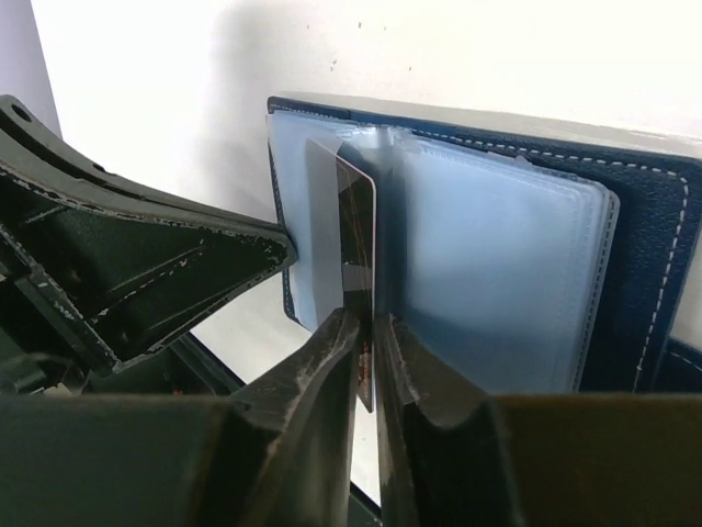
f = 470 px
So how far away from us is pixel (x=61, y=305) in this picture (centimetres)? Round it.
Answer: 17 cm
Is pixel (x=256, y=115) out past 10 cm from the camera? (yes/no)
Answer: yes
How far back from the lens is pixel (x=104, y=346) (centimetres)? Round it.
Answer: 18 cm
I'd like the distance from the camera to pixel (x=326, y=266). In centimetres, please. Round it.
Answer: 18 cm
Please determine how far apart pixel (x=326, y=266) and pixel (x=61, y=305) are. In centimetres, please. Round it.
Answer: 9 cm
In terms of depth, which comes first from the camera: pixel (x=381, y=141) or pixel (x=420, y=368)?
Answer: pixel (x=420, y=368)
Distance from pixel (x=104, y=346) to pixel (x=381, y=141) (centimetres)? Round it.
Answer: 12 cm
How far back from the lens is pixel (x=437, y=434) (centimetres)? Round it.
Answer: 4 cm
